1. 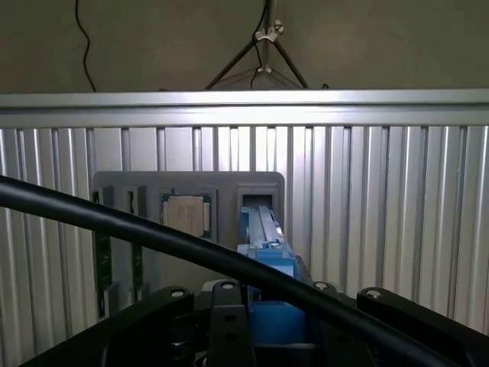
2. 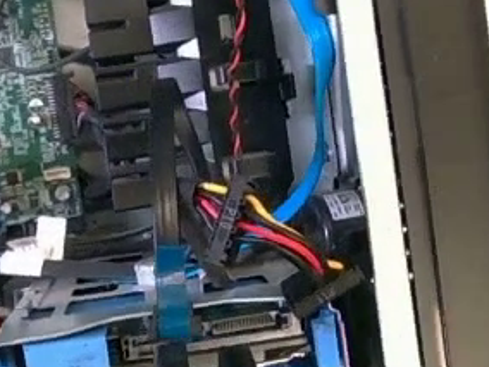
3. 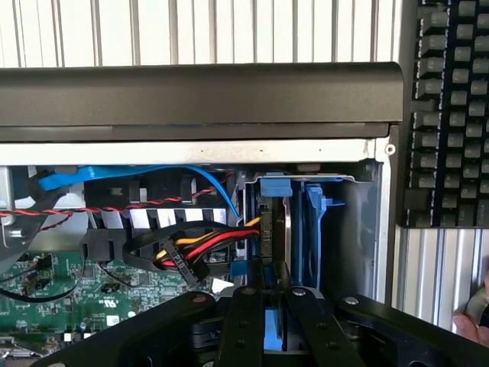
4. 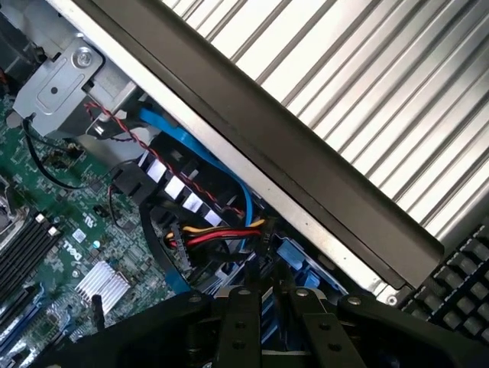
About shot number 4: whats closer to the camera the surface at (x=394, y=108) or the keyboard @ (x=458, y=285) the keyboard @ (x=458, y=285)
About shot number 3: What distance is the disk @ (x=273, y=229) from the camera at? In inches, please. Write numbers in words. seven inches
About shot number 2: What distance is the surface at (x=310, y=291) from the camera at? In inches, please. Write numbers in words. eight inches
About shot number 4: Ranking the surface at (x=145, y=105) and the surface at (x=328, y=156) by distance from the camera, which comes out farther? the surface at (x=145, y=105)
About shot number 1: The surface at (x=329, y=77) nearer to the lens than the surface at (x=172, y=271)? no
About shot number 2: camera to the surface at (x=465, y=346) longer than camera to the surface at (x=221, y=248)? yes
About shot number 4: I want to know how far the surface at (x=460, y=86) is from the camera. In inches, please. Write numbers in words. thirteen inches
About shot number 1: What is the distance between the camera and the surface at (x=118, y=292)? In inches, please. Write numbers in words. thirteen inches
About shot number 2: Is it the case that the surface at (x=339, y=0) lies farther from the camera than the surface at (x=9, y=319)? no
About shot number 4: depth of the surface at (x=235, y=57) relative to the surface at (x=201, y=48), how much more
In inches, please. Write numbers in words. seven inches
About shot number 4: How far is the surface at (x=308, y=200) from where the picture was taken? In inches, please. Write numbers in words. seven inches
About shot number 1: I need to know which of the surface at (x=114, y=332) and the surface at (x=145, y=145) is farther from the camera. the surface at (x=145, y=145)
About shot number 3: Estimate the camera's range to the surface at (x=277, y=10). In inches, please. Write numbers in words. twelve inches
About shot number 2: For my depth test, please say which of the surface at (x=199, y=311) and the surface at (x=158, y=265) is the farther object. the surface at (x=199, y=311)
